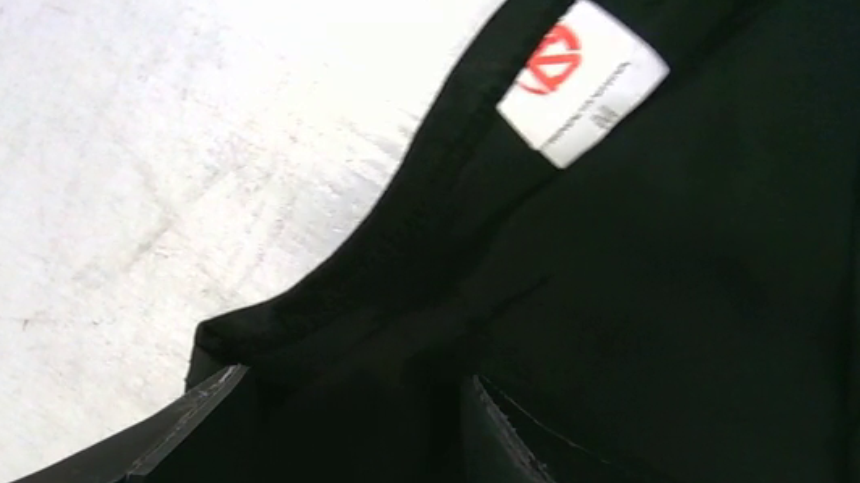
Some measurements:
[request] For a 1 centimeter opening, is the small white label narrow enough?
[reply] No
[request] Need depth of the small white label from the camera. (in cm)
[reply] 13.8
